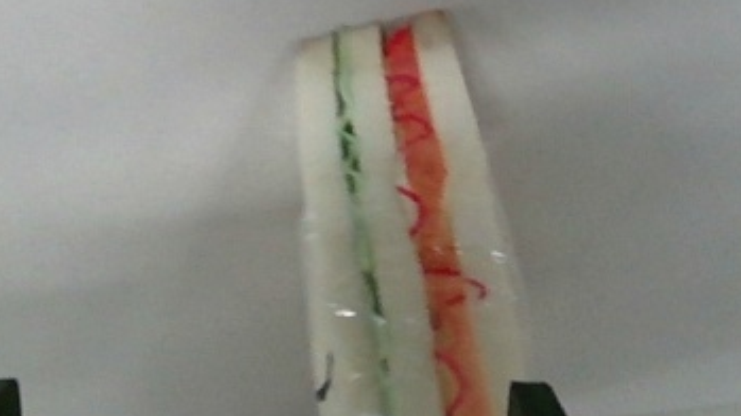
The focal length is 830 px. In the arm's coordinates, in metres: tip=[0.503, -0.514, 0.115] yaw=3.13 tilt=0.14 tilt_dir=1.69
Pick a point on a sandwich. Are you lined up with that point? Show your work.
Sandwich: at (404, 308)
Where the gripper would land: (286, 187)
Gap right in the image ≈ 0.029 m
Gap up in the image ≈ 0.004 m
Image right, in the arm's axes = (cos(yaw), sin(yaw)) = (cos(3.13), sin(3.13)) = (-1.000, 0.012)
Image up, in the arm's axes = (-sin(yaw), cos(yaw)) = (-0.012, -1.000)
Move = gap right × image right + gap up × image up = 0.029 × (-1.000, 0.012) + 0.004 × (-0.012, -1.000) = (-0.029, -0.004) m
New position = tip + move = (0.503, -0.514) + (-0.029, -0.004) = (0.474, -0.518) m
Length of the move = √((-0.029)² + (-0.004)²) = 0.029 m
Lined up (within 0.02 m)? 0.029 ≥ 0.02, so no
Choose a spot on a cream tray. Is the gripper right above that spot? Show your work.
Cream tray: at (71, 32)
Where the gripper would land: (286, 187)
Gap right in the image ≈ -0.065 m
Gap up in the image ≈ 0.052 m
Image right, in the arm's axes = (cos(yaw), sin(yaw)) = (cos(3.13), sin(3.13)) = (-1.000, 0.012)
Image up, in the arm's axes = (-sin(yaw), cos(yaw)) = (-0.012, -1.000)
Move = gap right × image right + gap up × image up = -0.065 × (-1.000, 0.012) + 0.052 × (-0.012, -1.000) = (0.064, -0.053) m
New position = tip + move = (0.503, -0.514) + (0.064, -0.053) = (0.567, -0.567) m
Length of the move = √(0.064² + (-0.053)²) = 0.083 m
Lined up (within 0.02 m)? 0.083 ≥ 0.02, so no
